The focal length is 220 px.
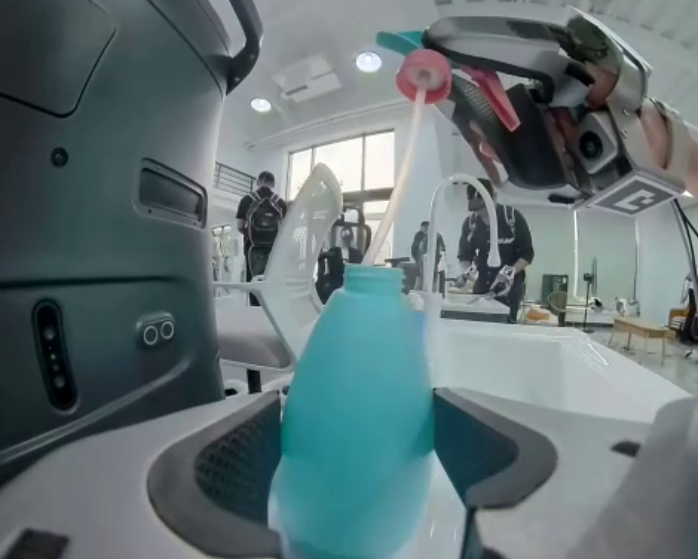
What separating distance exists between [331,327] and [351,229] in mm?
1801

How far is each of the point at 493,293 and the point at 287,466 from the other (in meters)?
1.482

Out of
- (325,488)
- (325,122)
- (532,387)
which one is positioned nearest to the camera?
(325,488)

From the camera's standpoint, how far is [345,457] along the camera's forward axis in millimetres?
65

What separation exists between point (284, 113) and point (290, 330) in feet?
20.055

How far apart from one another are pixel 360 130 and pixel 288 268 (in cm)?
554.8

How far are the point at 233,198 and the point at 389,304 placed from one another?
21.714 feet

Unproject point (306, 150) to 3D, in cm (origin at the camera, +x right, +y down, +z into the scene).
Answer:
(-116.1, -352.1, 563.6)

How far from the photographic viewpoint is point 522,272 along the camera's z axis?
1.155 m

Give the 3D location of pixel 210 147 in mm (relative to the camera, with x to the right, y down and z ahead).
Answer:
(-214, -204, 288)

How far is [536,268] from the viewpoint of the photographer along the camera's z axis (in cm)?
361.4

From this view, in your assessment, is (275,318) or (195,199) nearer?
(195,199)

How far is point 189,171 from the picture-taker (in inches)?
9.70

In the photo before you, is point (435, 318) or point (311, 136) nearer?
point (435, 318)

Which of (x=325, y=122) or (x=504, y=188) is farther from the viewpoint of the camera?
(x=325, y=122)

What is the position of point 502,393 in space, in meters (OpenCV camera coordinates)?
(0.367, 0.271, 0.437)

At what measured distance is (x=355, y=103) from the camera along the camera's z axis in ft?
13.805

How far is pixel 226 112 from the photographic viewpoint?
4355 millimetres

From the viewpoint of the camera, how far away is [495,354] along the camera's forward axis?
1.516 feet

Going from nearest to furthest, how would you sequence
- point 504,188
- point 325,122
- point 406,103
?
point 504,188 → point 406,103 → point 325,122

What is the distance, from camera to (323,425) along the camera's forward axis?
6.8 cm

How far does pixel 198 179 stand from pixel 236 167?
253.69 inches

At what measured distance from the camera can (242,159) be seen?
5427mm
